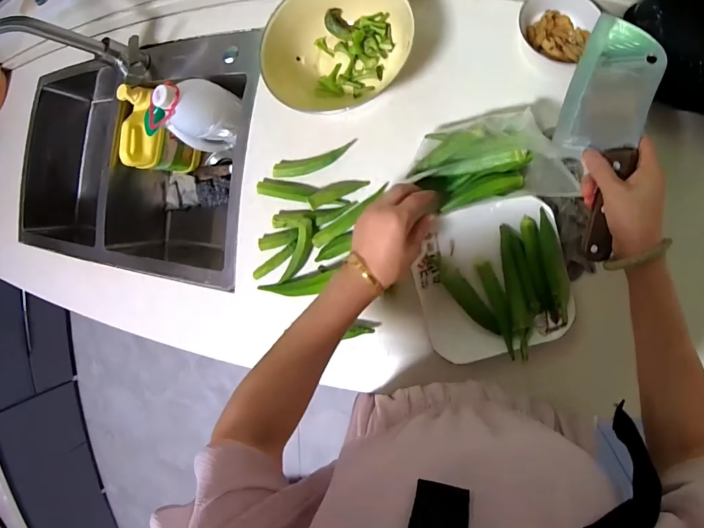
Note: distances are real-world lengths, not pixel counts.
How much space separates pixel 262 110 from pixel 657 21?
1.818ft

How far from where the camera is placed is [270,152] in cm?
59.4

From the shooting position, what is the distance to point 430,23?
0.512 meters

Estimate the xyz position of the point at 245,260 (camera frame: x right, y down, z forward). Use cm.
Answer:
(-16.5, -0.4, 63.0)

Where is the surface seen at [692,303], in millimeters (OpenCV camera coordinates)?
(466, 60, 438)

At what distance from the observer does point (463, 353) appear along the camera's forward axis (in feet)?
1.656

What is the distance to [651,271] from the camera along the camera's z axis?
27.9 cm

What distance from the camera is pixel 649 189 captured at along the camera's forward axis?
10.92 inches

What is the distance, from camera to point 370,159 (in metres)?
0.556

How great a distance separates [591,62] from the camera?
314 millimetres

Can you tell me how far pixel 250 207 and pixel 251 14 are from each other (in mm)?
316

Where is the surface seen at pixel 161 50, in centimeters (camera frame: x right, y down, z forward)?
(-38.8, -39.0, 66.6)

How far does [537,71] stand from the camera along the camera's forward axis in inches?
18.89

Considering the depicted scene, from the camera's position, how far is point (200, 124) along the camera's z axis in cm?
61.5
